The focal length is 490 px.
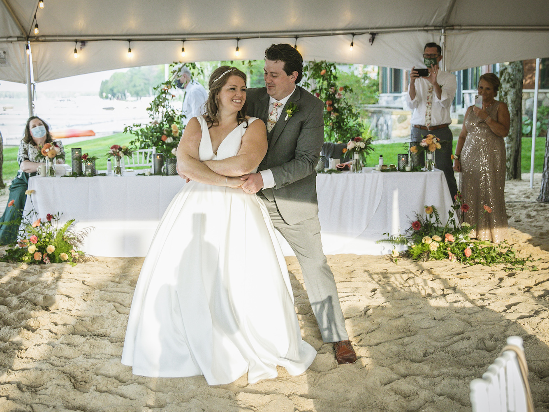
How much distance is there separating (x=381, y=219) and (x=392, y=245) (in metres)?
0.30

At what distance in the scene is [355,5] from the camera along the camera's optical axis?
628 centimetres

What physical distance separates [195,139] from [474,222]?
409cm

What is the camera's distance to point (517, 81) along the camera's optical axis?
11.1 meters

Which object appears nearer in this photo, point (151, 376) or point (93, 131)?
point (151, 376)

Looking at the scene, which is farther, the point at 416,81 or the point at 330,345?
the point at 416,81

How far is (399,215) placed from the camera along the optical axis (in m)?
5.25

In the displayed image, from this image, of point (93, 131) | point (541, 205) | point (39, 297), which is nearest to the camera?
point (39, 297)

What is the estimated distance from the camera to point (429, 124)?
5.99 meters

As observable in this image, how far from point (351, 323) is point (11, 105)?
56.1ft

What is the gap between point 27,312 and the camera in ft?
11.9

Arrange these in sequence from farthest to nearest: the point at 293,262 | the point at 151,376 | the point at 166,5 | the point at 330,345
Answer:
the point at 166,5 → the point at 293,262 → the point at 330,345 → the point at 151,376

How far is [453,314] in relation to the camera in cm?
354

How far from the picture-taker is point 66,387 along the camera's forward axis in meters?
2.56

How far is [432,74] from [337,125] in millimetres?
1319

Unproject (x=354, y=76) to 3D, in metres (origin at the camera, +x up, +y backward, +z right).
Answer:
(5.65, -21.31, 3.48)

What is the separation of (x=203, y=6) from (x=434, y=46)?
2973 mm

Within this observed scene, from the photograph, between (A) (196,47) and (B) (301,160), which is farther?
(A) (196,47)

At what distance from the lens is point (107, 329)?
11.0 feet

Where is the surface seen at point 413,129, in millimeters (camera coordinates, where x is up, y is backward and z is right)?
(979, -6289, 1784)

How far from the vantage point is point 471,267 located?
4763 millimetres

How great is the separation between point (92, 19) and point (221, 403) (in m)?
5.74

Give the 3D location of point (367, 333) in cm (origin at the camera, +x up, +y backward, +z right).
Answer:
(-86, -329, 63)
